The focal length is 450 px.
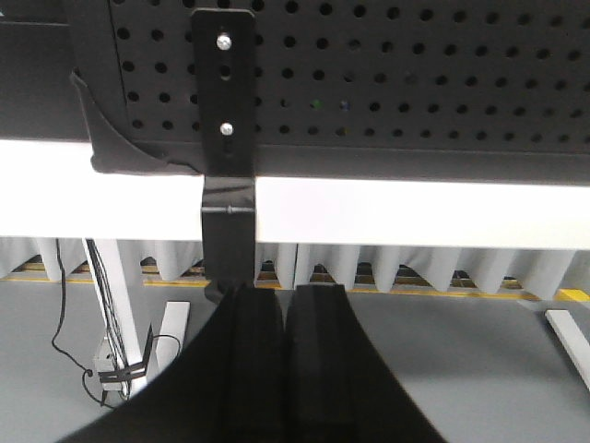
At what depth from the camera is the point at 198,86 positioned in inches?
9.52

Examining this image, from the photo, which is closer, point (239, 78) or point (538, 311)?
point (239, 78)

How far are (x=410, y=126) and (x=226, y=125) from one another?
0.108 m

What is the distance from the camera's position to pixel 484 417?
1047 mm

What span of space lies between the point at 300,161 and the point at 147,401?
0.220 metres

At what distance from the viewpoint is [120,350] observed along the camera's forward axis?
0.787 metres

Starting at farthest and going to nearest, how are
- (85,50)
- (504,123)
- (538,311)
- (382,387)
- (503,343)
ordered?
(538,311)
(503,343)
(504,123)
(85,50)
(382,387)

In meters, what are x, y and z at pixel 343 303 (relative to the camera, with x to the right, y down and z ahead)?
(0.014, 0.023, 0.103)

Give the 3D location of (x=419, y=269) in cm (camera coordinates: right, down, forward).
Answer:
(39.7, 20.1, 132.0)

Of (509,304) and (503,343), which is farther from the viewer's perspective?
(509,304)

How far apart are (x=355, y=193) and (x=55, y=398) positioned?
3.390 ft

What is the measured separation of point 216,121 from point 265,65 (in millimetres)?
42

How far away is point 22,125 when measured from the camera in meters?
0.296

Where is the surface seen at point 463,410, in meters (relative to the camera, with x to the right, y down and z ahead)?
(0.418, 0.488, 1.059)

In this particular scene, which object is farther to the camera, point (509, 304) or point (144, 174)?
point (509, 304)

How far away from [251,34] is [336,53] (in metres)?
0.046

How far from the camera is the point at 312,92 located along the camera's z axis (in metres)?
0.252

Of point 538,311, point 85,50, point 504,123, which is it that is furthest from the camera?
point 538,311

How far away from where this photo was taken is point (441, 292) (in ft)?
4.336

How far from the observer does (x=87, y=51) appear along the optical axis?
238 millimetres

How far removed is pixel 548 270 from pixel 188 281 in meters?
1.009

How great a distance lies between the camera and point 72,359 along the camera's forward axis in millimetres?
1104

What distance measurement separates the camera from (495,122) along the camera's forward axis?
0.267 m
